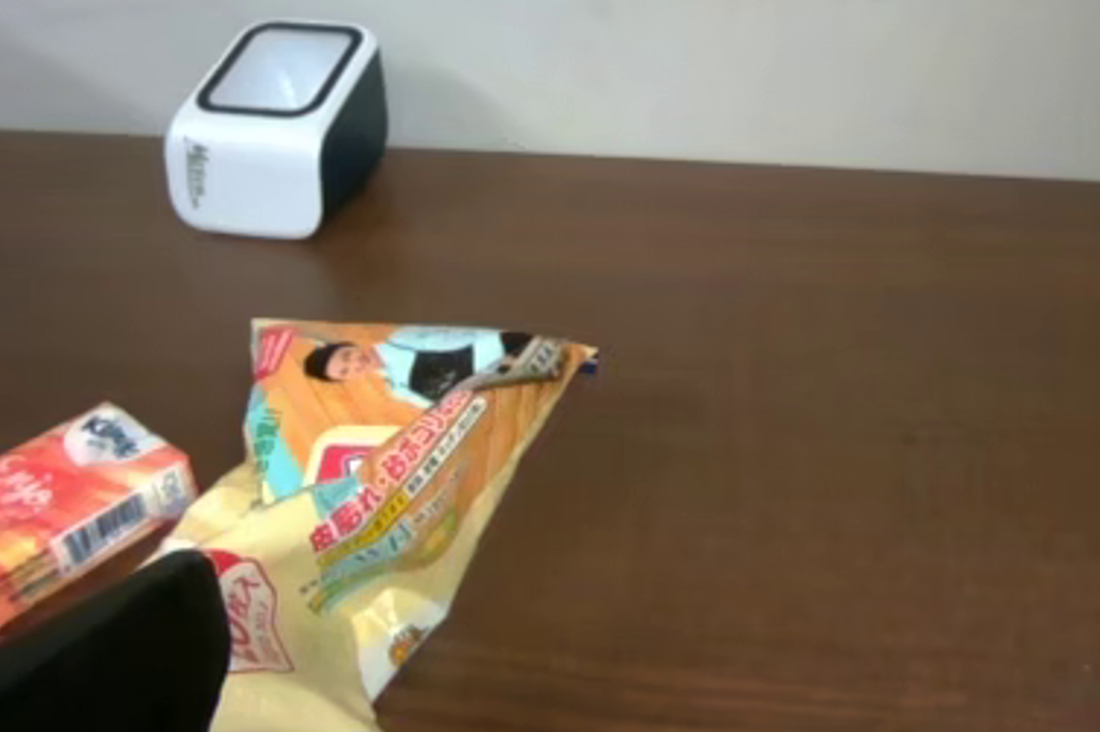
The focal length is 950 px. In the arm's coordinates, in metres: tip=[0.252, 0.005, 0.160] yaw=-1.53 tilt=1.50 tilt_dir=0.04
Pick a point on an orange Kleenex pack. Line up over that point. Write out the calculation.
Orange Kleenex pack: pixel (62, 500)
Spot straight below the gripper: below the picture
Offset right in the picture ≈ -0.205 m
Offset up in the picture ≈ 0.168 m
Picture right, in the arm's axes = (cos(yaw), sin(yaw)) = (cos(-1.53), sin(-1.53)) = (0.041, -0.999)
Picture up, in the arm's axes = (-sin(yaw), cos(yaw)) = (0.999, 0.041)
Move = offset right * picture right + offset up * picture up = -0.205 * (0.041, -0.999) + 0.168 * (0.999, 0.041) = (0.159, 0.212) m
Target = tip + move = (0.252, 0.005) + (0.159, 0.212) = (0.411, 0.217) m
Distance to move = sqrt(0.159^2 + 0.212^2) = 0.265 m
Already lined up (within 0.02 m)? 0.265 >= 0.02, so no
